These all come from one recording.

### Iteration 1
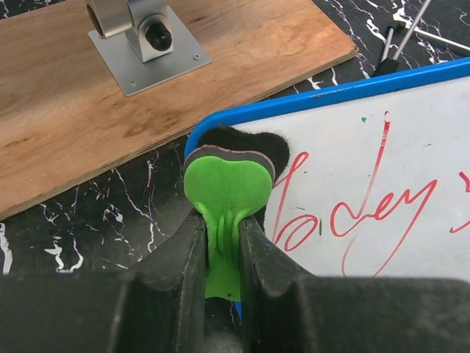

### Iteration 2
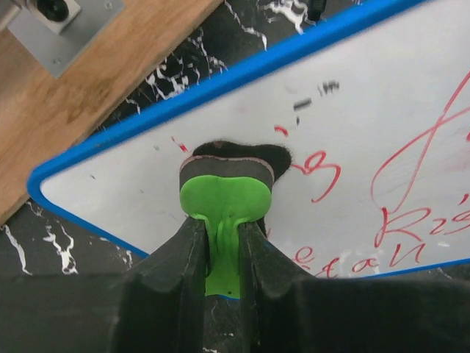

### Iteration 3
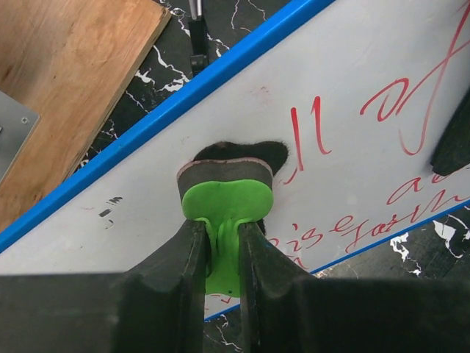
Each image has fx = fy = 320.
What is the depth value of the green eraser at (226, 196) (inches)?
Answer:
4.7
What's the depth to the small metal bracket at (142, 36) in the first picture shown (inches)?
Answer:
11.8
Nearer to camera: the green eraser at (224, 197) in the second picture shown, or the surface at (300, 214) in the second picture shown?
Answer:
green eraser at (224, 197) in the second picture shown
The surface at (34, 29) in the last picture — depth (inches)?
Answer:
13.7
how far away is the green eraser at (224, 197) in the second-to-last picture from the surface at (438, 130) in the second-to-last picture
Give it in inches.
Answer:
3.3
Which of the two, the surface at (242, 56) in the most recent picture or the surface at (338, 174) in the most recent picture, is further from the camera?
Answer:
surface at (338, 174) in the most recent picture
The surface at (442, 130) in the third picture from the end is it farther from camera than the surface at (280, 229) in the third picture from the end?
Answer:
no
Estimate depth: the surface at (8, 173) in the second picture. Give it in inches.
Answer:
12.0
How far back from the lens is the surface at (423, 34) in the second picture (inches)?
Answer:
3.6
